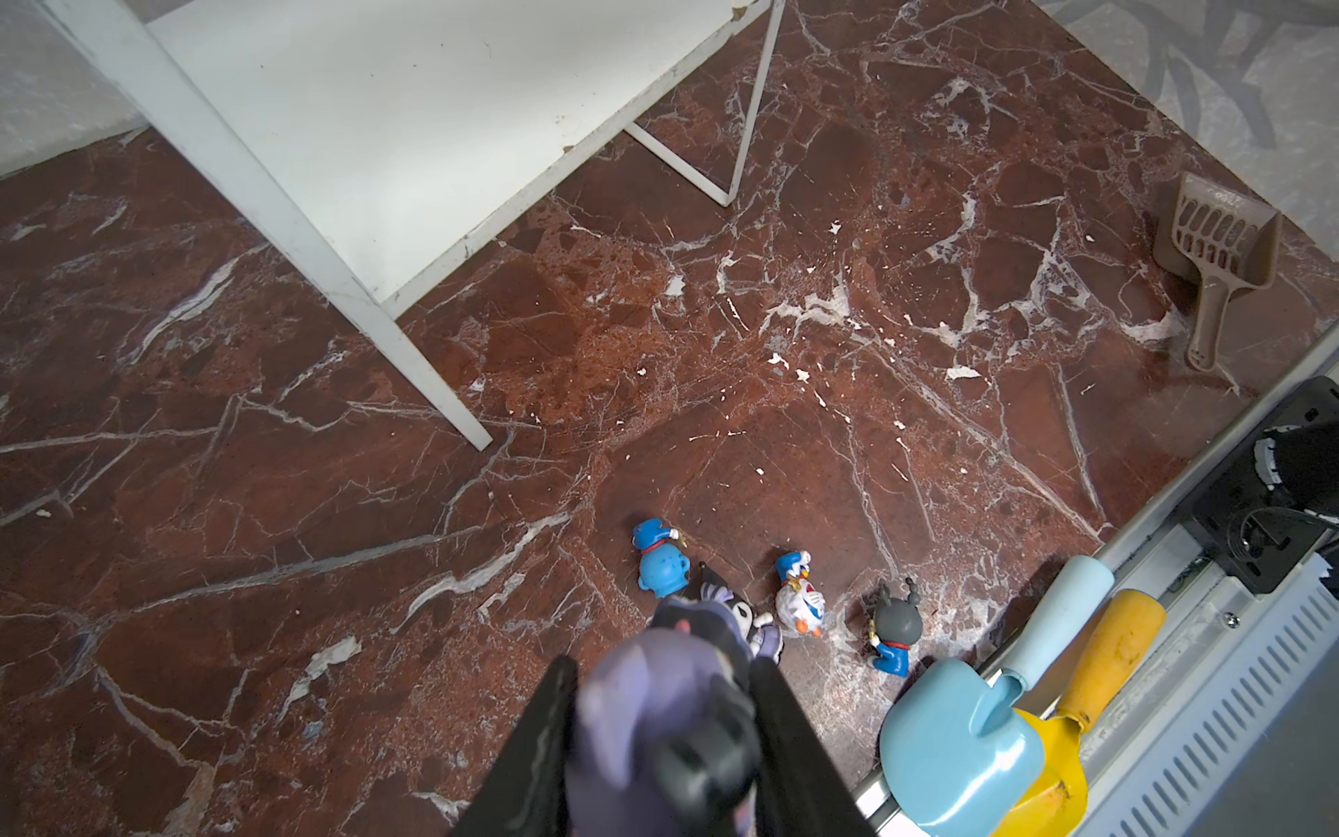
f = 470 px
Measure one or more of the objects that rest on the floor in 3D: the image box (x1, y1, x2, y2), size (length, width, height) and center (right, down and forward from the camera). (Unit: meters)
1. white duck figurine: [776, 550, 826, 637], [0.046, 0.029, 0.032], [0.083, 0.105, 0.308] m
2. gray toy figurine: [868, 577, 923, 677], [0.051, 0.030, 0.027], [0.143, 0.125, 0.308] m

